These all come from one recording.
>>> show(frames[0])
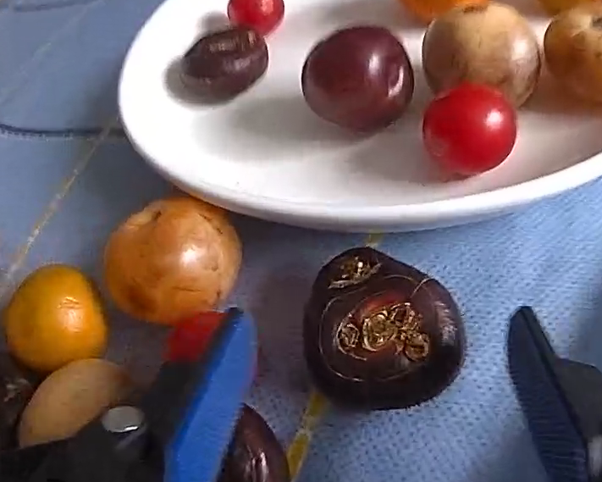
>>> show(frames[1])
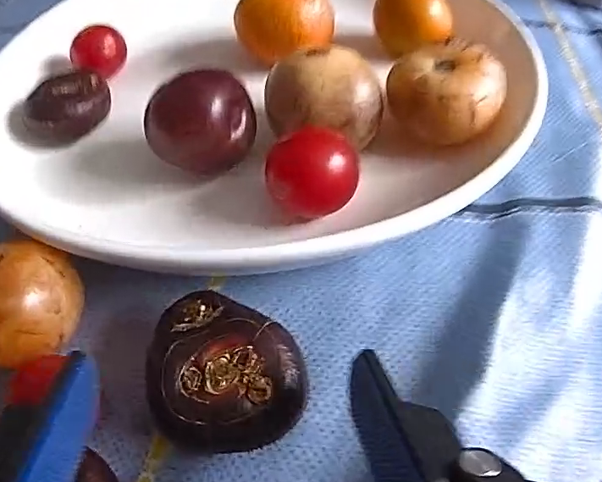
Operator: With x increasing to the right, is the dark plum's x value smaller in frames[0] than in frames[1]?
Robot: No
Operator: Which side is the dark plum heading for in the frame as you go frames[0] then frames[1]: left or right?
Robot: Left
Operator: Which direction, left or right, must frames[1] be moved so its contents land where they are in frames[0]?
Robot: Right
